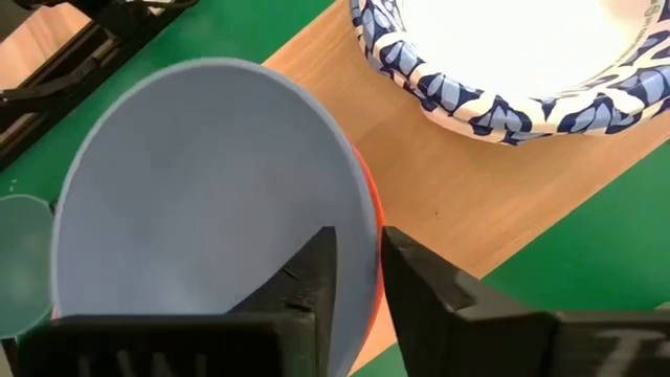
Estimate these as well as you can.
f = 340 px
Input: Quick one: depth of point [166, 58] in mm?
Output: I'd estimate 440 mm.
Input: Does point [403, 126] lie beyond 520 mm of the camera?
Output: Nope
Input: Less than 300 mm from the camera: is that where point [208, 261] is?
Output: Yep
